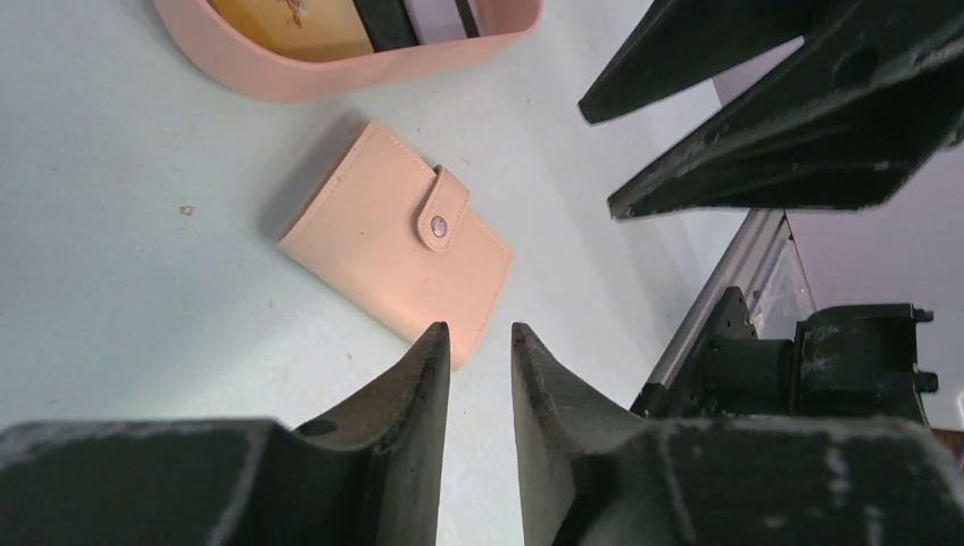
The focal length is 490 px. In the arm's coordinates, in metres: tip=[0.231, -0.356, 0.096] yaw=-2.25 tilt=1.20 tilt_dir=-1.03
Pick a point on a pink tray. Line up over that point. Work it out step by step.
Pink tray: pixel (275, 79)
Spot straight below the gripper: (344, 344)
Gap right in the picture: about -0.048 m
Gap up in the picture: about 0.093 m
Picture right, in the arm's axes = (cos(yaw), sin(yaw)) = (cos(-2.25), sin(-2.25)) = (-0.628, -0.778)
Picture up, in the arm's axes = (-sin(yaw), cos(yaw)) = (0.778, -0.628)
Move = gap right * picture right + gap up * picture up = -0.048 * (-0.628, -0.778) + 0.093 * (0.778, -0.628) = (0.102, -0.021) m
New position = tip + move = (0.231, -0.356) + (0.102, -0.021) = (0.333, -0.377) m
Length of the move = sqrt(0.102^2 + (-0.021)^2) = 0.104 m
Lined up before the move (within 0.02 m)? 0.104 >= 0.02, so no
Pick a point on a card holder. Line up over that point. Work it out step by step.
Card holder: pixel (390, 236)
Spot straight below the gripper: (344, 344)
Gap right in the picture: about 0.011 m
Gap up in the picture: about 0.047 m
Picture right, in the arm's axes = (cos(yaw), sin(yaw)) = (cos(-2.25), sin(-2.25)) = (-0.628, -0.778)
Picture up, in the arm's axes = (-sin(yaw), cos(yaw)) = (0.778, -0.628)
Move = gap right * picture right + gap up * picture up = 0.011 * (-0.628, -0.778) + 0.047 * (0.778, -0.628) = (0.030, -0.038) m
New position = tip + move = (0.231, -0.356) + (0.030, -0.038) = (0.261, -0.394) m
Length of the move = sqrt(0.030^2 + (-0.038)^2) = 0.048 m
Lined up before the move (within 0.02 m)? 0.048 >= 0.02, so no
